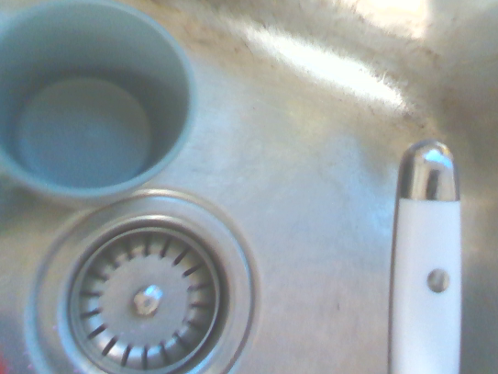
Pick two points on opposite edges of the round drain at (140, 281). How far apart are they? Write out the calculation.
Real span ≈ 11.7 cm
Endpoints: (36, 281), (251, 281)
Apparent span = 251 - 36 = 215 px
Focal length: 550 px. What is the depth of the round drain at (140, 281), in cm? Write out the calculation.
Distance from the camera = focal length * real span / apparent span = 550 * 11.7 / 215 = 29.9 cm
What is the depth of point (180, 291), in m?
0.319
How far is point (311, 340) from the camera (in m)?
0.332
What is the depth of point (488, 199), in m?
0.365
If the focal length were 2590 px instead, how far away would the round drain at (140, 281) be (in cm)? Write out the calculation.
Distance from the camera = focal length * real span / apparent span = 2590 * 11.7 / 215 = 140.9 cm
